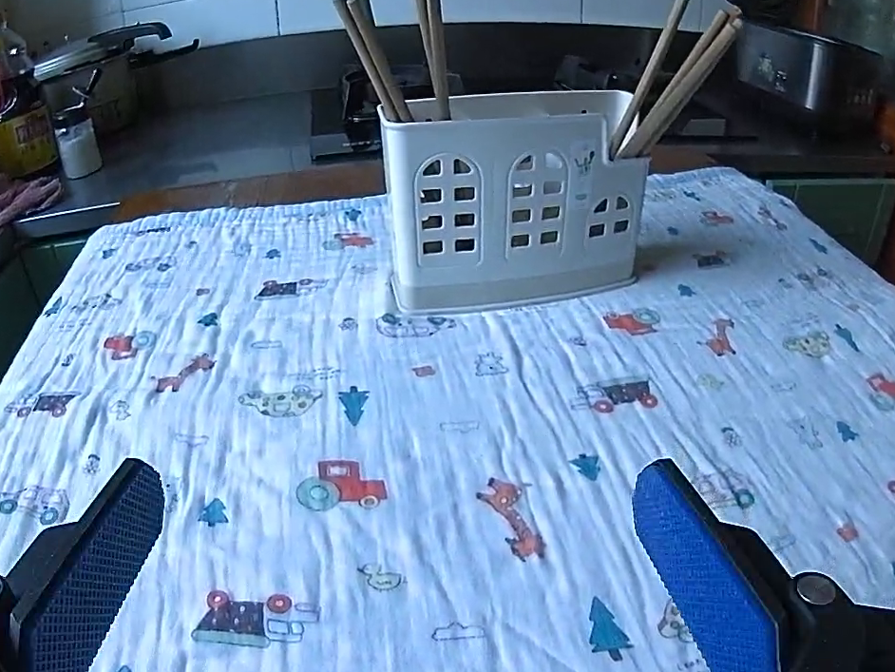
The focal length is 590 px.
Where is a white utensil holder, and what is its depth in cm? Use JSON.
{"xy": [511, 201], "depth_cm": 38.5}
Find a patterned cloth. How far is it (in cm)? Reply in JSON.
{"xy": [400, 665], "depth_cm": 20.8}
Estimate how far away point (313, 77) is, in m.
1.133
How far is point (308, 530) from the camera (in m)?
0.270
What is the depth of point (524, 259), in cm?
41.2
